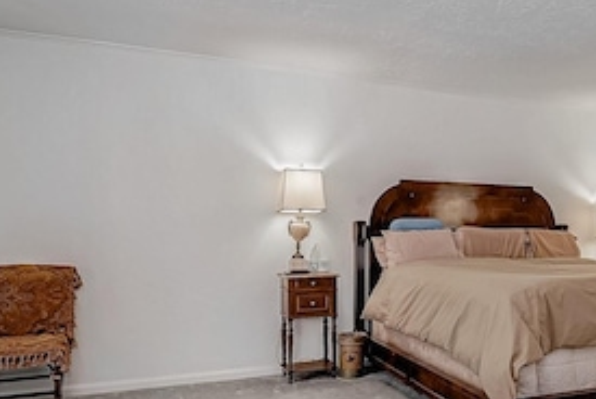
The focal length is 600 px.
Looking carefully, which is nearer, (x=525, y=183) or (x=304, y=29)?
(x=304, y=29)

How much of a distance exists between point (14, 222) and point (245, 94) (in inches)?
72.3

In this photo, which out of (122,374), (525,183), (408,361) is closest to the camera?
(408,361)

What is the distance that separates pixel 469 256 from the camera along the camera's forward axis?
5.03 m

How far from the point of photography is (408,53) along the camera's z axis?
4445mm

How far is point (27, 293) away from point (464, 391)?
291 cm

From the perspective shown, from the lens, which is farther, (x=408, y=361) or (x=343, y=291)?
(x=343, y=291)

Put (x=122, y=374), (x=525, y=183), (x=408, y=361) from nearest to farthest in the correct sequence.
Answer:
(x=408, y=361), (x=122, y=374), (x=525, y=183)

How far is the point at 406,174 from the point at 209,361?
2.26 meters

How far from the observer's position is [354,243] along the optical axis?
5291 millimetres

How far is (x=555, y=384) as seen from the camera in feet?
9.70

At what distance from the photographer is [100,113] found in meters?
4.87

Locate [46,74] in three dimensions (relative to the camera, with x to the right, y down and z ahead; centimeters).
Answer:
(-169, -88, 479)

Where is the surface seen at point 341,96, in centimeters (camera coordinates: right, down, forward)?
(41, -90, 530)

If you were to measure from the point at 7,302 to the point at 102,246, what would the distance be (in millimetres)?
689

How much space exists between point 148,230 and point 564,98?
3999 millimetres

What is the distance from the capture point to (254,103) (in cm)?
512

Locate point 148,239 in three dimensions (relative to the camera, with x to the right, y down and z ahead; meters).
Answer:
(-1.05, 0.30, 4.91)

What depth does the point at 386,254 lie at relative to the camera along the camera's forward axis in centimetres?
494

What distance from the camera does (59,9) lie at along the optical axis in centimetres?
414

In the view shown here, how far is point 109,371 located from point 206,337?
683 millimetres

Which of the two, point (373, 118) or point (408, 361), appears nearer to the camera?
point (408, 361)

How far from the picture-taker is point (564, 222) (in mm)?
5859
